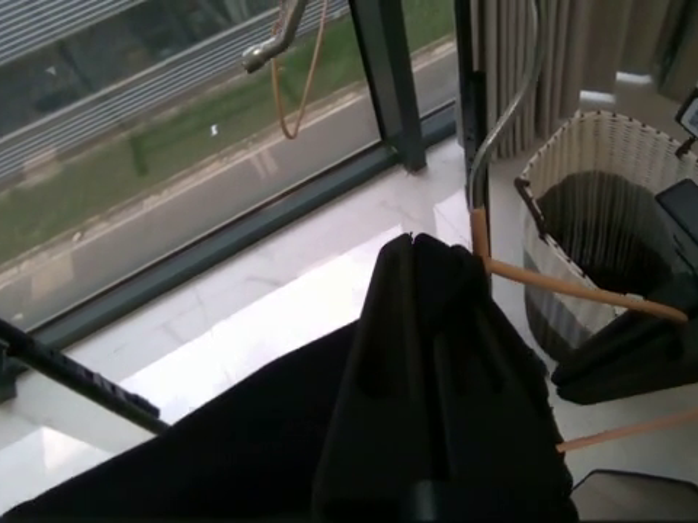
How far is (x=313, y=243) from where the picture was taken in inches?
60.33

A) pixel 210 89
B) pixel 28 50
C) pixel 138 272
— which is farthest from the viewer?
pixel 138 272

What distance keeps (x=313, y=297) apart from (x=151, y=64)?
74.4cm

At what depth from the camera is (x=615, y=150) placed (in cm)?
104.4

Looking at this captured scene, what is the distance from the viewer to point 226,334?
4.605 feet

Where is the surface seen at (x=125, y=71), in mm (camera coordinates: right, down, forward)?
(-552, -469, 1199)

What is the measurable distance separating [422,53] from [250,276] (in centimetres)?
91.4

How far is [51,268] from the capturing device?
1438 millimetres

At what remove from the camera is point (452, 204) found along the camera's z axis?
1516mm

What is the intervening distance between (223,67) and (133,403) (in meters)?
0.926

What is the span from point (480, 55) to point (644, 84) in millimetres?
754

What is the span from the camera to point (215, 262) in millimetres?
1568

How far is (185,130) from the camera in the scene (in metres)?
1.361

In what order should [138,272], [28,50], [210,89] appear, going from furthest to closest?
[138,272], [210,89], [28,50]

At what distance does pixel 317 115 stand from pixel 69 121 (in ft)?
2.248

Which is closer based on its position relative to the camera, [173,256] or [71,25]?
[71,25]

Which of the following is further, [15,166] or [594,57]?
[594,57]

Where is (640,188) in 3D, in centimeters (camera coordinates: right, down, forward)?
(65.4, -16.5, 103.9)

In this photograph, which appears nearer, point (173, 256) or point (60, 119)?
point (60, 119)

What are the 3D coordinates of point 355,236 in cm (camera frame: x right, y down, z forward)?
(1.9, -7.8, 151.8)

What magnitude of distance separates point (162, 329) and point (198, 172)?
0.487m

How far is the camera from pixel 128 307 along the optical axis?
1519 millimetres

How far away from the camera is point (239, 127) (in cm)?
143.3
